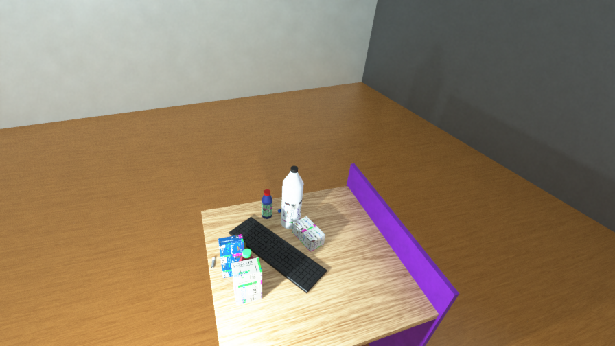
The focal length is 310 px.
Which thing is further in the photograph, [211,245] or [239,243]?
[211,245]

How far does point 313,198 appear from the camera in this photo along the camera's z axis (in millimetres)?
1603

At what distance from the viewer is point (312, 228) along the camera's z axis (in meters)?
1.345

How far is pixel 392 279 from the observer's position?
124.9 centimetres

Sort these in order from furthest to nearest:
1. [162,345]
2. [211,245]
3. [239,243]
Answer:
[162,345] → [211,245] → [239,243]

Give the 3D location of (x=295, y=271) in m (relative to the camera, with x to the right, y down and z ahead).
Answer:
(-0.047, 0.384, 1.219)

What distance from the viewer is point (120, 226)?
2.250 meters

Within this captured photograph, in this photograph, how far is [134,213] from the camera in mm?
2368

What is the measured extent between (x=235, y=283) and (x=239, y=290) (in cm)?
4.9

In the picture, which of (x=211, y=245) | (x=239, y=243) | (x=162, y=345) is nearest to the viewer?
(x=239, y=243)

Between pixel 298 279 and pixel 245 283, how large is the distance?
0.231m

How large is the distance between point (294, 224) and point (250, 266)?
0.348 m

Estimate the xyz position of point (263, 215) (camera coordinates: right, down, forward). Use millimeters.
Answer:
(-202, 199, 1449)

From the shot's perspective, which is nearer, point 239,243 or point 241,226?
point 239,243

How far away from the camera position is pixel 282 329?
105.0cm

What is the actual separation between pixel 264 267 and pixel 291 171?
0.396 metres

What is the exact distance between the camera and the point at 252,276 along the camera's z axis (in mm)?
1035

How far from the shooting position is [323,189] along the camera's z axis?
2.793 m

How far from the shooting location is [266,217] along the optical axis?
1450 mm

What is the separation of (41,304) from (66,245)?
43.1 cm

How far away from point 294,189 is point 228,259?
14.51 inches

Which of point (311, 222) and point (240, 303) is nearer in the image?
point (240, 303)

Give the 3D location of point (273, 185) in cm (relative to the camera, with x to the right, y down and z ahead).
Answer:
(-30.1, 11.2, 277.1)
